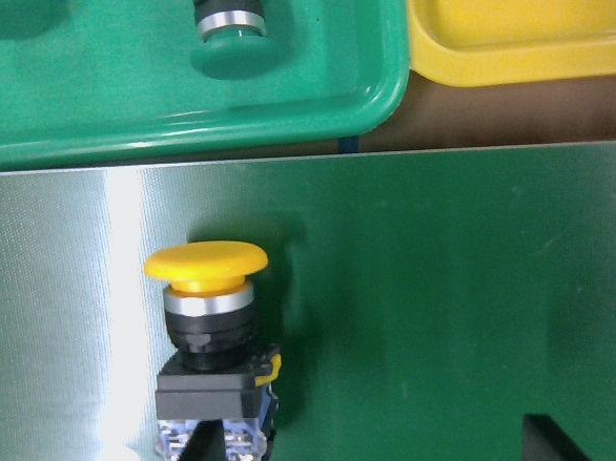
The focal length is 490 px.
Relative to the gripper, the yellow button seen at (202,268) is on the left.
